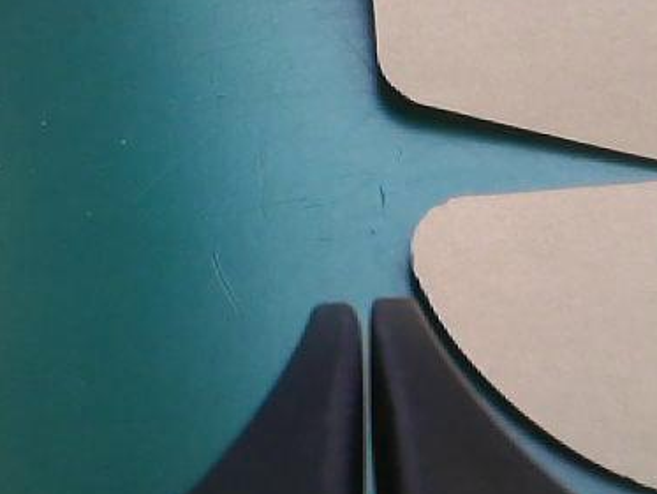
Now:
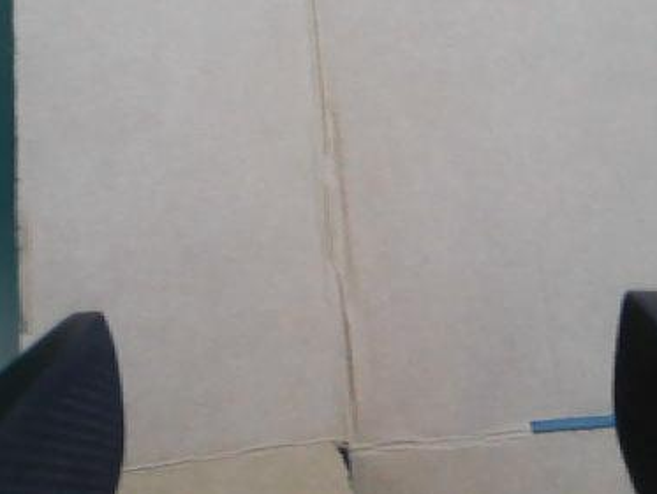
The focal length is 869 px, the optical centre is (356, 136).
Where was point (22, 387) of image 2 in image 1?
on the gripper
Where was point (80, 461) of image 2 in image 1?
on the gripper
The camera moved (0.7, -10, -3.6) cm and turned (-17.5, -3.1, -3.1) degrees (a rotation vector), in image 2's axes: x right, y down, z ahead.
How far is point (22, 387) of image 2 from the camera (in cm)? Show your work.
In image 1: it moves with the camera, so can't triangulate
Depth by eye ≈ 9.4 cm
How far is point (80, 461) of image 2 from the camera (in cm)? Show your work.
In image 1: it moves with the camera, so can't triangulate
Depth by eye ≈ 10.4 cm
